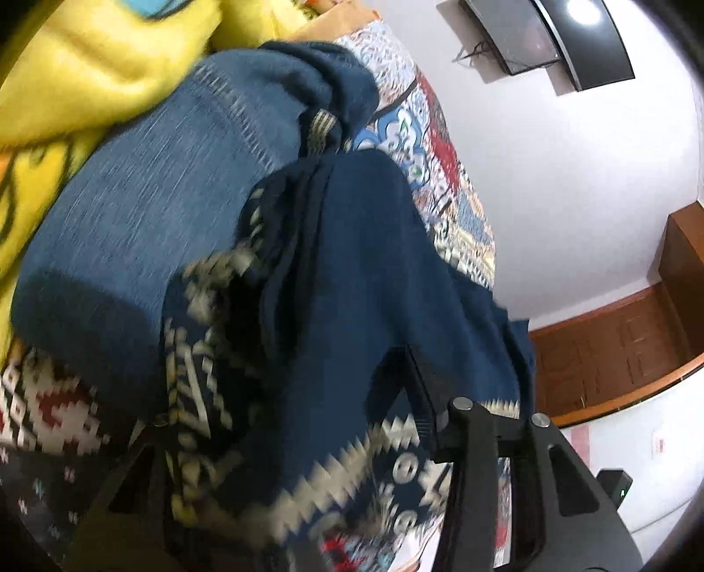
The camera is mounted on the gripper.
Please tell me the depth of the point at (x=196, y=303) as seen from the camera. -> 0.093 meters
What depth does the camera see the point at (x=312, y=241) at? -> 0.108 meters
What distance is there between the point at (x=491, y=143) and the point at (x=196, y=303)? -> 1.340 meters
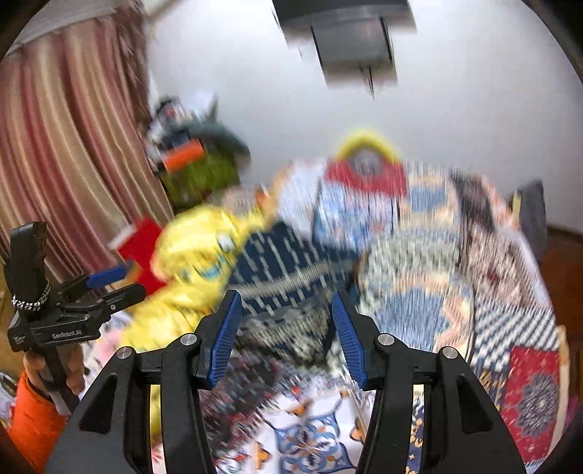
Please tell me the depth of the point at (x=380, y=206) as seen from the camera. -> 0.525 meters
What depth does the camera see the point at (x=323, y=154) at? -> 1.346 meters
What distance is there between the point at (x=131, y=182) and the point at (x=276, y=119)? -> 1.165 meters
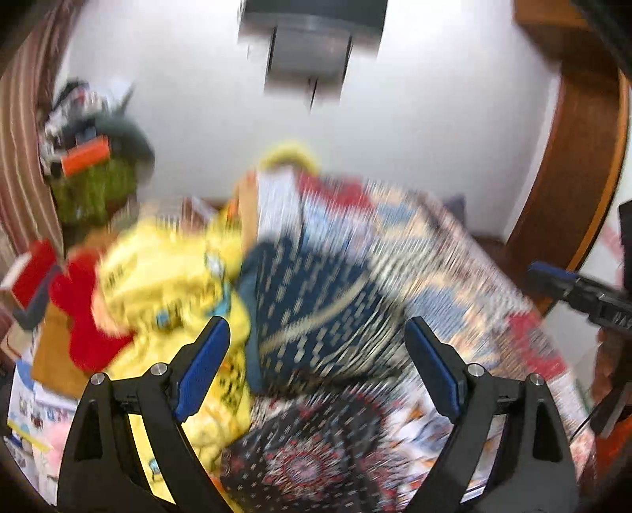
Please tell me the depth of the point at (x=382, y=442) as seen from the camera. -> 0.226 meters
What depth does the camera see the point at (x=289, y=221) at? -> 0.535 meters
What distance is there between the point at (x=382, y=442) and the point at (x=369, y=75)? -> 1.490 meters
